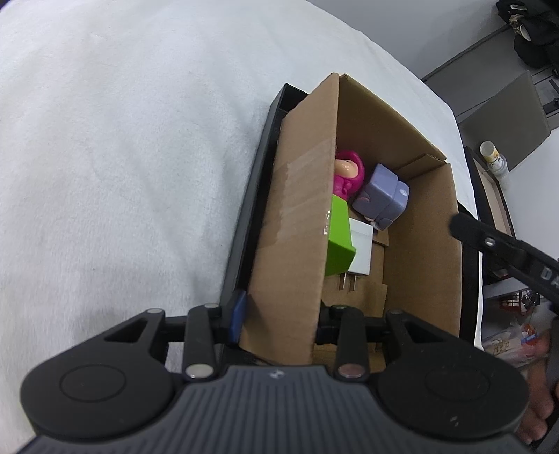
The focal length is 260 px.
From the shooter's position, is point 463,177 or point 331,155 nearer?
point 331,155

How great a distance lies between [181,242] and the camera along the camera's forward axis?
17.8cm

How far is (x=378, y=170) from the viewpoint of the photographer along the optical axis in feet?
0.742

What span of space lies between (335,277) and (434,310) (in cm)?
9.6

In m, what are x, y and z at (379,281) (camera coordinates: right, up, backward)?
(0.106, -0.048, -0.247)

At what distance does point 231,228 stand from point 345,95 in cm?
13.4

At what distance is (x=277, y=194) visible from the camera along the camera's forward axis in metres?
0.161

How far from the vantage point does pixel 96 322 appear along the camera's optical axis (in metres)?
0.136

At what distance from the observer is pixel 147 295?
158 mm

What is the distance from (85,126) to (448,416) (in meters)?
0.261

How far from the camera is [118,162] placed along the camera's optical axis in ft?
0.545

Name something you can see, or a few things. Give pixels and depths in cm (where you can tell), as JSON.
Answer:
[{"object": "open cardboard box", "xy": [301, 223], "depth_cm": 12.8}, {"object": "lilac block toy", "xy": [382, 196], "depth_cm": 21.7}, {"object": "white plug adapter", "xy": [361, 245]}, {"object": "green block", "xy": [339, 238], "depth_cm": 16.2}]

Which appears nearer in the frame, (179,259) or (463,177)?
(179,259)

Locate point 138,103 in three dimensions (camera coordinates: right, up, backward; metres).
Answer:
(-0.118, 0.113, -0.183)

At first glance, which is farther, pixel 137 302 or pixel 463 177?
pixel 463 177

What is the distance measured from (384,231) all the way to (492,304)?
0.673 m

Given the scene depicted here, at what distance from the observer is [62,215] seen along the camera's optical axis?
0.139 metres

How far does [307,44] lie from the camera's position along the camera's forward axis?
0.321 m
